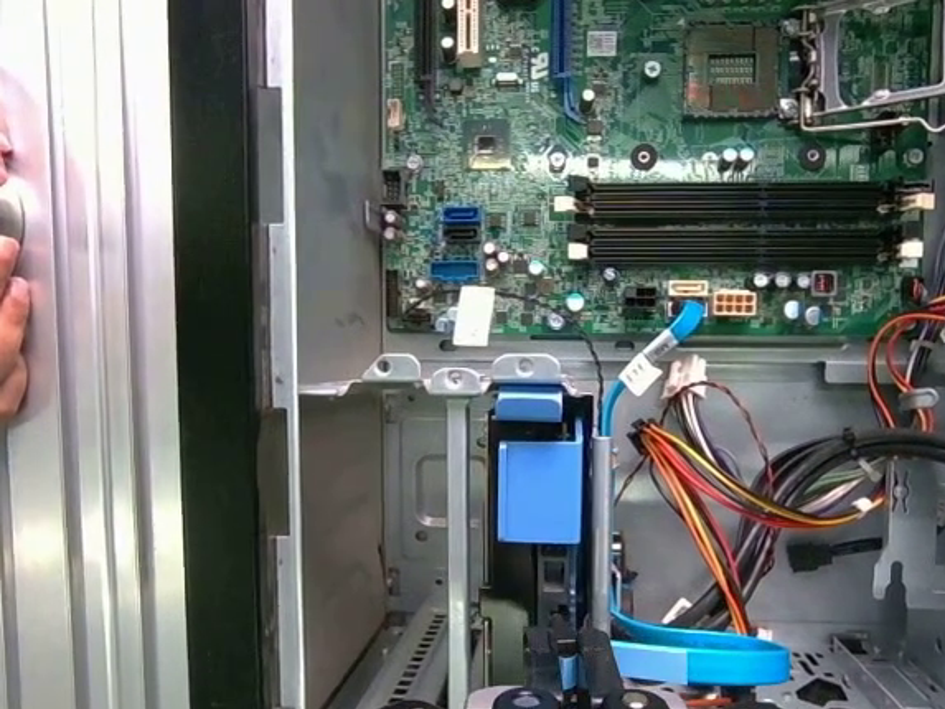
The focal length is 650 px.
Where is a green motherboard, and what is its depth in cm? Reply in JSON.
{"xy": [602, 160], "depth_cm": 29.9}
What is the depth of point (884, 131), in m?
0.28
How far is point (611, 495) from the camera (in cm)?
17.9
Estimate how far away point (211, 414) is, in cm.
15.5
